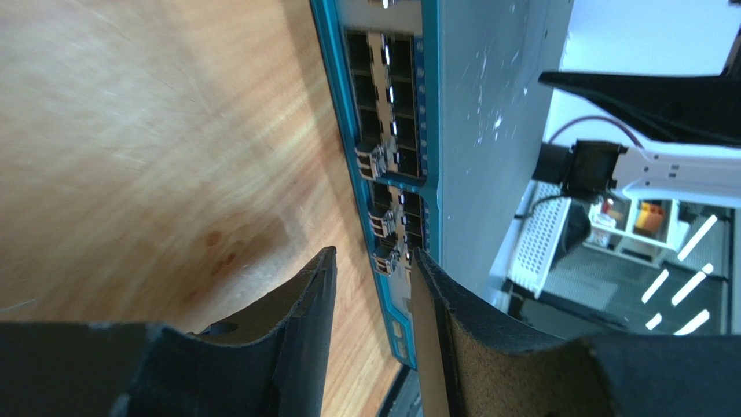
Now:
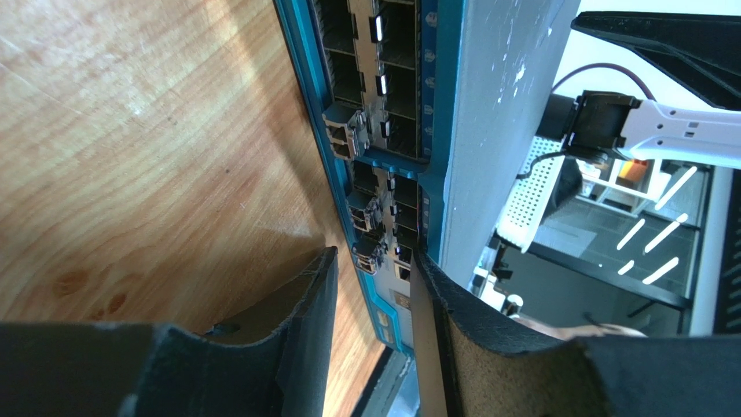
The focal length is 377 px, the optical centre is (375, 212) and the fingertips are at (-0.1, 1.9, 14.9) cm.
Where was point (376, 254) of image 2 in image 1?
[390, 258]
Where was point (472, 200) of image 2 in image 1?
[466, 216]
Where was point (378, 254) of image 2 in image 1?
[392, 258]
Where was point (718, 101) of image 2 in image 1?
[653, 137]
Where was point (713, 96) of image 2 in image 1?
[648, 134]
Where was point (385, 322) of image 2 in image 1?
[399, 333]
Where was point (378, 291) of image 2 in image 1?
[393, 300]
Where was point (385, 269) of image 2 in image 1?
[398, 276]
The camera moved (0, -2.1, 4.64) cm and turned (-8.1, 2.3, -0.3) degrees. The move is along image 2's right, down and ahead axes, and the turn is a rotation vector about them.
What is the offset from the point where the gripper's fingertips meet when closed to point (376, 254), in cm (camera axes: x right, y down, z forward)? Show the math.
Same point in image 1: (390, 258)
Lens distortion: small
Without the rotation = (390, 258) rotated by (8.1, -2.3, 0.3) degrees = (375, 204)
Disparity in y = 204 - 254 = -50 px
Pixels from centre = 204 - 212 = -8 px
Depth = (focal length · move down - pixels from centre · move ahead) / disparity = (377 · (-2.1) - (-8) · 4.64) / (-50) = (-791.7 - (-37.12)) / (-50) = -754.58 / (-50) = 15.1 cm
Right of the camera = (x - centre x) · depth / focal length = (376 - 375) · 15.1 / 377 = 0.0 cm
Down from the camera = (y - centre y) · depth / focal length = (254 - 212) · 15.1 / 377 = 1.7 cm
From the fingertips = (right, down, depth) - fingertips = (0.0, 1.7, 15.1) - (-0.1, 1.9, 14.9) = (0.1, -0.2, 0.2) cm
Between the fingers? yes
